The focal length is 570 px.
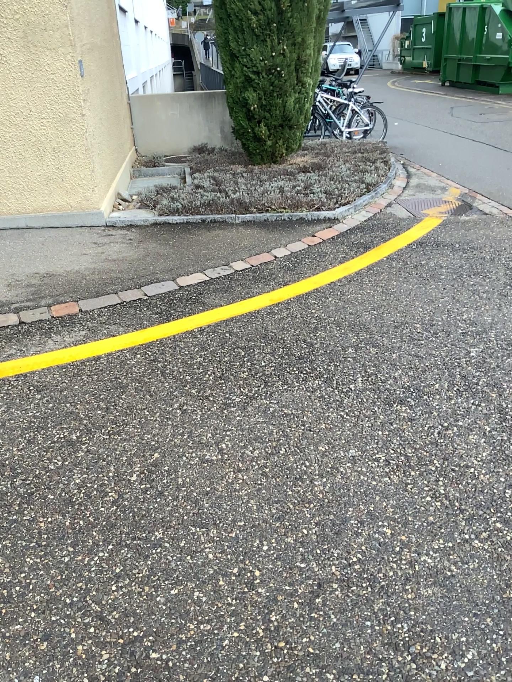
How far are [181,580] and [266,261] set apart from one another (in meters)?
2.80

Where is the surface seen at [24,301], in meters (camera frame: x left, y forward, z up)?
(1.46, 3.57, 0.21)

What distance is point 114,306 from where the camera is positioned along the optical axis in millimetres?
3531

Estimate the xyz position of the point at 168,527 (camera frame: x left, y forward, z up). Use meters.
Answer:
(0.29, 1.90, -0.65)

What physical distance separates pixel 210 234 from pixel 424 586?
3.53 metres

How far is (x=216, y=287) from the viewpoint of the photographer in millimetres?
3779

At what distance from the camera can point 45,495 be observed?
205cm

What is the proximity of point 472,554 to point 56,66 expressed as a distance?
4.42 metres

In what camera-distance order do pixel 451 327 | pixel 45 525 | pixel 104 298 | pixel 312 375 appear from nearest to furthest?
pixel 45 525, pixel 312 375, pixel 451 327, pixel 104 298

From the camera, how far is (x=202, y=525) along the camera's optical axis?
192cm

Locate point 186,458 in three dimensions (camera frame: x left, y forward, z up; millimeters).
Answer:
(269, 2227, -491)

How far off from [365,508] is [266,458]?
0.44 meters

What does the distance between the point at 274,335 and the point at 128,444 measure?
116cm

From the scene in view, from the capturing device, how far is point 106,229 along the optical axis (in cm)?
486

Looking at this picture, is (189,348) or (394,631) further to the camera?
(189,348)

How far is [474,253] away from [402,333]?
157cm

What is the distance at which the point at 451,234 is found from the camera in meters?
4.75

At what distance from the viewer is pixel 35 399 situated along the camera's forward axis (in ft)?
8.53

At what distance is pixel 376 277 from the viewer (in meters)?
3.96

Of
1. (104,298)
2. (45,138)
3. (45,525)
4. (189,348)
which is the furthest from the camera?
(45,138)

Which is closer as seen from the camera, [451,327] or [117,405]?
[117,405]

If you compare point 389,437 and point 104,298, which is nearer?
point 389,437

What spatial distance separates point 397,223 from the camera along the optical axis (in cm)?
497
